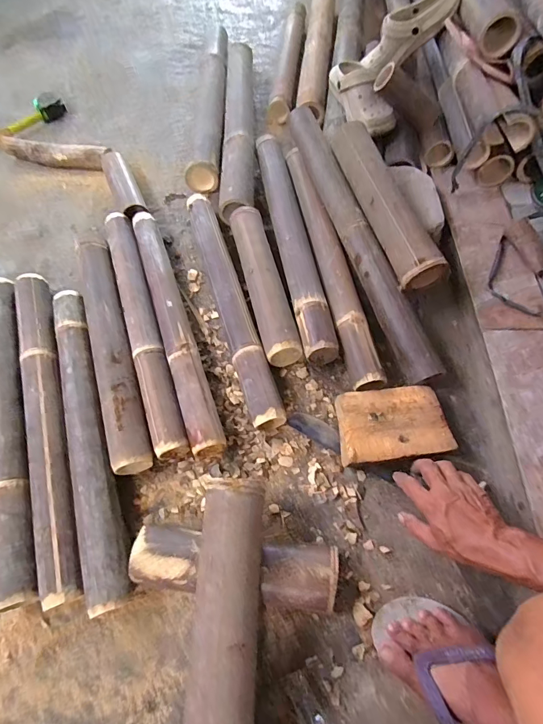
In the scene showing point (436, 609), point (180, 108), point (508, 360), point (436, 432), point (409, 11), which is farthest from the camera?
point (180, 108)

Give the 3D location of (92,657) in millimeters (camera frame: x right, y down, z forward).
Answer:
(-245, 404, 513)

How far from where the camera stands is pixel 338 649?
49.8 cm

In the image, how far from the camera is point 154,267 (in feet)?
2.406

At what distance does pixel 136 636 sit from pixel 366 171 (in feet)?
2.775

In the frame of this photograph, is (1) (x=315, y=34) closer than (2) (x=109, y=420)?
No

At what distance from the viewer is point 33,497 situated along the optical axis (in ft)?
1.827

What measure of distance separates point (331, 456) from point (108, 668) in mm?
425

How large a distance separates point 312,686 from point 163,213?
3.000 feet

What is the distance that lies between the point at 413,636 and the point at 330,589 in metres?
0.116

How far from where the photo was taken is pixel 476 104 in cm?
73.0

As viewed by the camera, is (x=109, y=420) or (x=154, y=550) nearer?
(x=154, y=550)

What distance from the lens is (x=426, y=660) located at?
45.4cm

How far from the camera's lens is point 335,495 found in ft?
1.915

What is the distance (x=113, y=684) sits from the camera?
49.9cm

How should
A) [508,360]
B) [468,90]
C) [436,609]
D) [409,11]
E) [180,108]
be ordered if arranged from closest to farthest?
[436,609], [508,360], [468,90], [409,11], [180,108]

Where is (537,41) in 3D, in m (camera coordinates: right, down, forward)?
(0.466, -0.561, 0.658)

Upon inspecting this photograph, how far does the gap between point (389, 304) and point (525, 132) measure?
15.44 inches

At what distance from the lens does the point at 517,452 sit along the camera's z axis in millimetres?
566

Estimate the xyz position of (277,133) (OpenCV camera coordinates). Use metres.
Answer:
(0.016, -0.598, 0.983)

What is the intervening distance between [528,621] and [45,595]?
56.4cm

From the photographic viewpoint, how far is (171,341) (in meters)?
0.662
